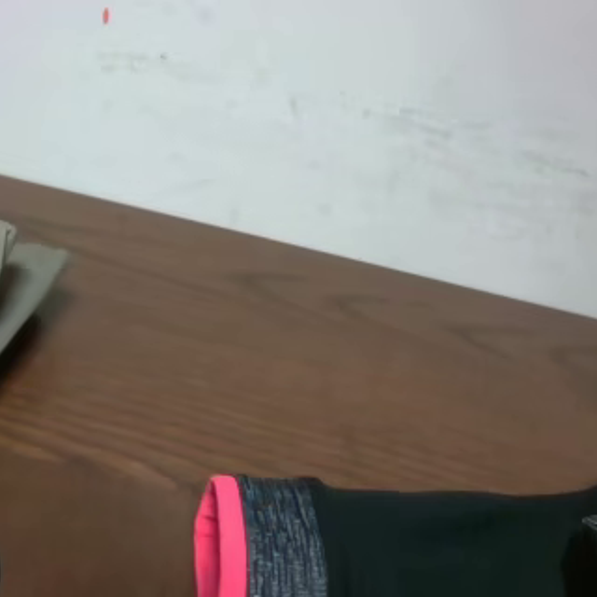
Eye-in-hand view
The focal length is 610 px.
### What movement along the gripper's own three axes takes its tips to the black fabric near 443,558 in mm?
82 millimetres to the right; 169 millimetres down; 161 millimetres forward

